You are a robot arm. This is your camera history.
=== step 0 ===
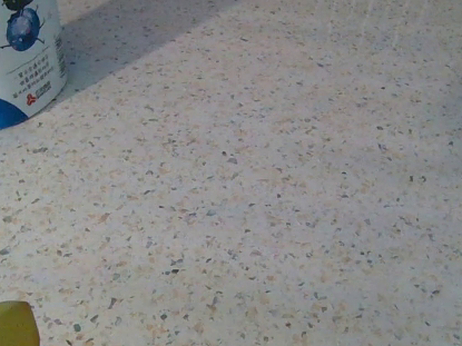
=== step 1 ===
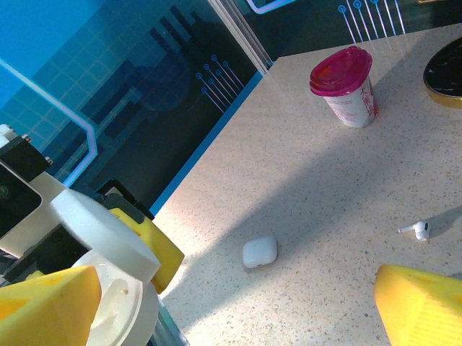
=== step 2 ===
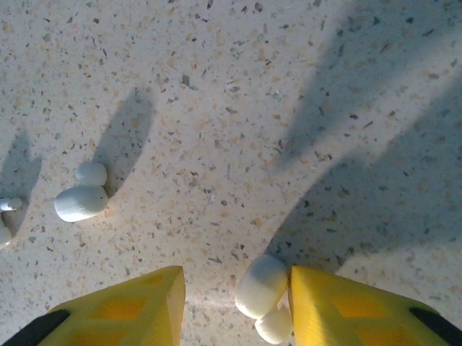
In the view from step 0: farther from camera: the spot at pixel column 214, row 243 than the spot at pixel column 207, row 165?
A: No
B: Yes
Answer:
A
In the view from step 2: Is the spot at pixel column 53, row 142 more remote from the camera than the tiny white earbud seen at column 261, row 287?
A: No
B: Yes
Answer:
B
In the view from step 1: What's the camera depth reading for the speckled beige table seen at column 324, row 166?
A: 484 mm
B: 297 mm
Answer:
A
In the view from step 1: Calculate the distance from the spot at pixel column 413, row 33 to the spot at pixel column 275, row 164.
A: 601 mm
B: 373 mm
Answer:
B
